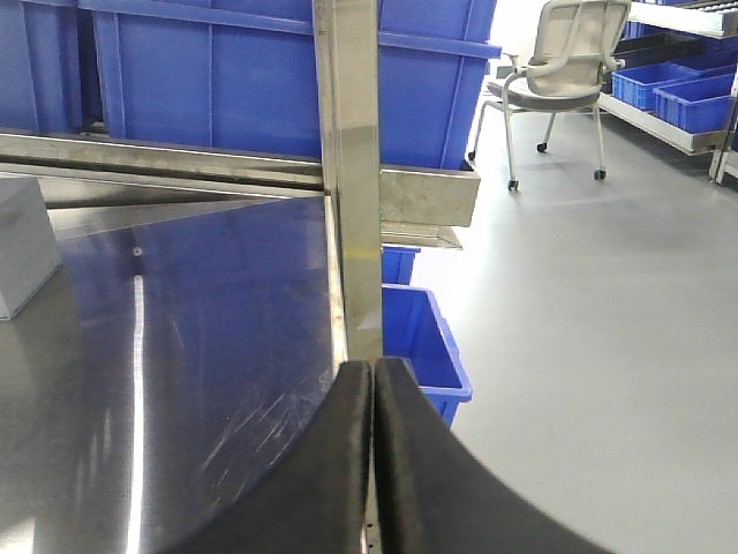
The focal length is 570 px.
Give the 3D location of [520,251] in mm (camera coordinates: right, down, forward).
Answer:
(602, -29, 2243)

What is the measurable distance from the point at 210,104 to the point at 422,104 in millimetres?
257

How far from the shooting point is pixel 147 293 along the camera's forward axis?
1.490ft

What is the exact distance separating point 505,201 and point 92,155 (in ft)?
7.378

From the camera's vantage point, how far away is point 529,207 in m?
2.621

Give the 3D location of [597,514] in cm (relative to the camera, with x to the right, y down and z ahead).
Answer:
(47.8, 53.0, 119.4)

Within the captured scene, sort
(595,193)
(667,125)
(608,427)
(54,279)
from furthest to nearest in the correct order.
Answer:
(667,125) → (595,193) → (608,427) → (54,279)

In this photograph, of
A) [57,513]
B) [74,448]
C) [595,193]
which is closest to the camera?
[57,513]

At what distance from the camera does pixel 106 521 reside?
0.268 m

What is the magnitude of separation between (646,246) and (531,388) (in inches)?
41.47

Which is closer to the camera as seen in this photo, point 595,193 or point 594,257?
point 594,257

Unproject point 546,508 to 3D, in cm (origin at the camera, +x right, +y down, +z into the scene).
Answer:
(37.6, 52.5, 121.0)

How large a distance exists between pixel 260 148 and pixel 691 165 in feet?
9.893

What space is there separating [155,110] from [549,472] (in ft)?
3.656

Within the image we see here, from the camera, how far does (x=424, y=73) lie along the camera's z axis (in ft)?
2.261

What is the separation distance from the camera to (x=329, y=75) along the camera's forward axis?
58.6 centimetres

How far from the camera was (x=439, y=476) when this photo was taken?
0.244 ft

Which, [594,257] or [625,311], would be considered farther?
[594,257]

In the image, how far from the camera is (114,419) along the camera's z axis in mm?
327

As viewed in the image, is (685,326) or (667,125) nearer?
(685,326)

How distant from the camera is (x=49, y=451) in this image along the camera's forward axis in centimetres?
30.5

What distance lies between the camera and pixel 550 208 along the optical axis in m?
2.605

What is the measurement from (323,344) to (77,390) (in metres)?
0.153
